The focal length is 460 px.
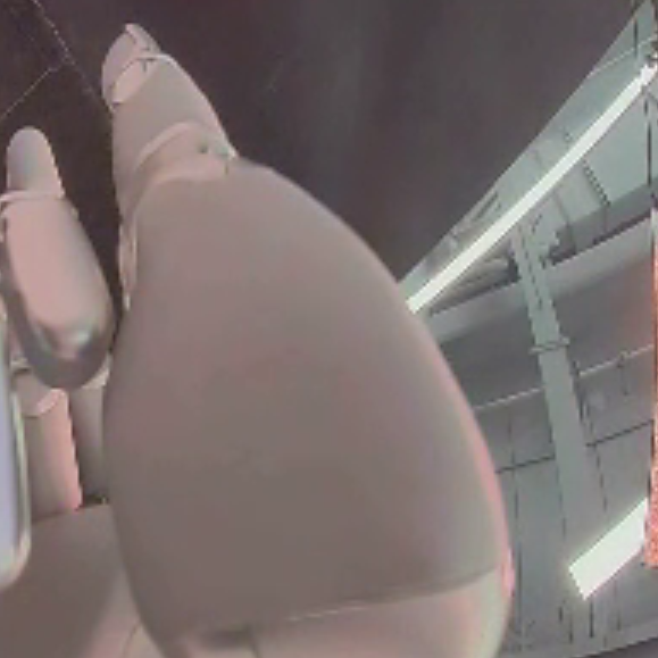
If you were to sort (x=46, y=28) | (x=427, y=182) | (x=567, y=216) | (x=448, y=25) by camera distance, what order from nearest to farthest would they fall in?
(x=46, y=28)
(x=448, y=25)
(x=427, y=182)
(x=567, y=216)

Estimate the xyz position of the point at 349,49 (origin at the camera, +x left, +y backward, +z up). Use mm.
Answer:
(-76, -1051, 532)

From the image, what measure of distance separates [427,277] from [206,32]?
1.872m

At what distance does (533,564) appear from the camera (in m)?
2.741

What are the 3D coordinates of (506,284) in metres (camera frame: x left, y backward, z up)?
(-1.245, -3.214, 0.207)

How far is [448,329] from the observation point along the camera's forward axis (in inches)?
131.25

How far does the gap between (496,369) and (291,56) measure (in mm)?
2426

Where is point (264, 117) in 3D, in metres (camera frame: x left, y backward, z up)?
(0.144, -1.065, 0.410)

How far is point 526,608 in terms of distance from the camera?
8.612ft

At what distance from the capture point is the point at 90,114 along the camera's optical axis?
2.804 ft

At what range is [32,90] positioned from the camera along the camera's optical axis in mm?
717

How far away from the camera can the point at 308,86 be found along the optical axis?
1.066 meters

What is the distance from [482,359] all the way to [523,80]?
6.519 ft

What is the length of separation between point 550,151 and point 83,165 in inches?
110.45

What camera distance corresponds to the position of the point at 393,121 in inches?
47.09

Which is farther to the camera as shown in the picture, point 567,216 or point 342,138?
point 567,216

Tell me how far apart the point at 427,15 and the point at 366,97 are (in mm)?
235

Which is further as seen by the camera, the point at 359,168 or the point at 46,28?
the point at 359,168

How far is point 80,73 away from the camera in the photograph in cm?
83.5

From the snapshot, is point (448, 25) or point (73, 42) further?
point (448, 25)

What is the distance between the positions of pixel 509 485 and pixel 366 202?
2257mm

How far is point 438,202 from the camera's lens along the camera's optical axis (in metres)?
1.385

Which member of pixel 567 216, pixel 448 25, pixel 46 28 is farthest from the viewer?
pixel 567 216
